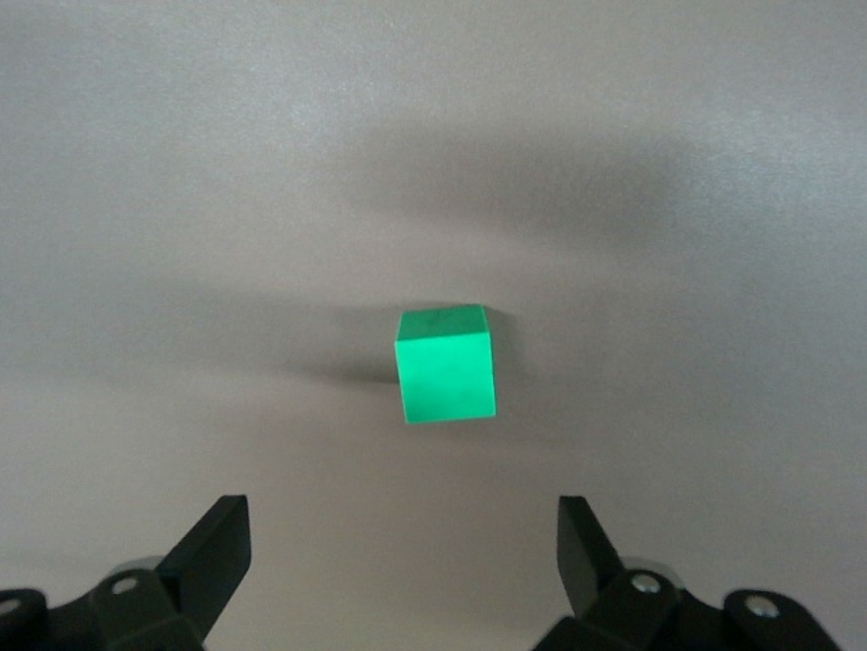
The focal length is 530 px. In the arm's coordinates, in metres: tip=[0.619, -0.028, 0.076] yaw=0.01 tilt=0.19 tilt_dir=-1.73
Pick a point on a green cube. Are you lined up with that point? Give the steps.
Green cube: pixel (446, 364)
Going straight down, the gripper lands at: (420, 418)
Error right in the picture: about 0.013 m
Error up in the picture: about 0.042 m
Picture right, in the arm's axes = (cos(yaw), sin(yaw)) = (cos(0.01), sin(0.01)) = (1.000, 0.010)
Picture up, in the arm's axes = (-sin(yaw), cos(yaw)) = (-0.010, 1.000)
Move = error right * picture right + error up * picture up = 0.013 * (1.000, 0.010) + 0.042 * (-0.010, 1.000) = (0.013, 0.042) m
Target = tip + move = (0.619, -0.028) + (0.013, 0.042) = (0.632, 0.014) m
Length of the move = sqrt(0.013^2 + 0.042^2) = 0.044 m
Lined up (within 0.02 m)? 0.044 >= 0.02, so no
